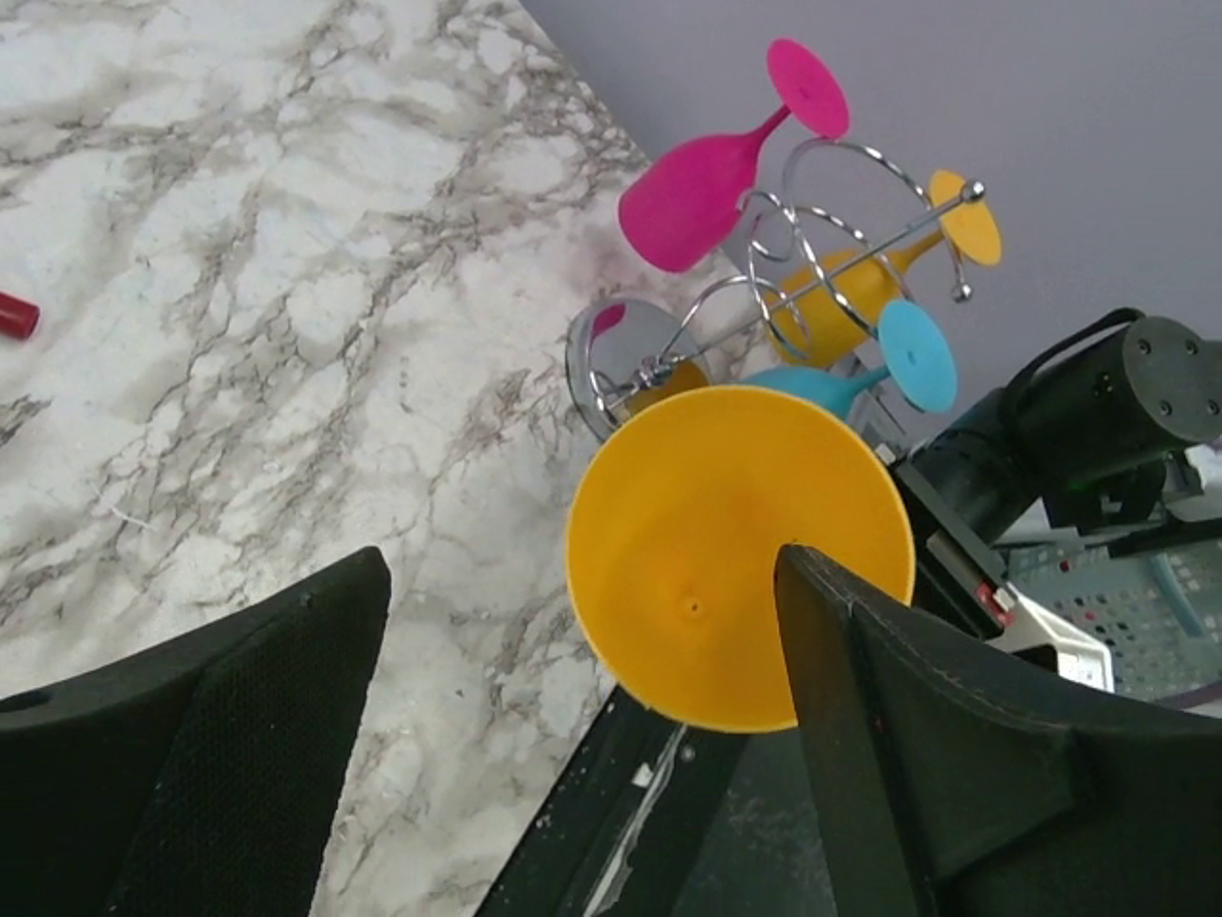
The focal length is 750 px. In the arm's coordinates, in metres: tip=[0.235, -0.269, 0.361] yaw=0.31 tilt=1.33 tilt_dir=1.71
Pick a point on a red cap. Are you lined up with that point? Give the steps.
Red cap: at (20, 316)
Going straight down, the gripper lands at: (255, 705)
Gap right in the picture ~ -0.150 m
Gap up in the picture ~ 0.187 m
Picture right, in the arm's axes = (cos(yaw), sin(yaw)) = (cos(0.31), sin(0.31)) = (0.952, 0.305)
Picture up, in the arm's axes = (-sin(yaw), cos(yaw)) = (-0.305, 0.952)
Move = gap right * picture right + gap up * picture up = -0.150 * (0.952, 0.305) + 0.187 * (-0.305, 0.952) = (-0.200, 0.132) m
Target = tip + move = (0.235, -0.269) + (-0.200, 0.132) = (0.035, -0.137) m
Distance to move = sqrt((-0.200)**2 + 0.132**2) = 0.240 m
Lined up (within 0.02 m)? 0.240 >= 0.02, so no
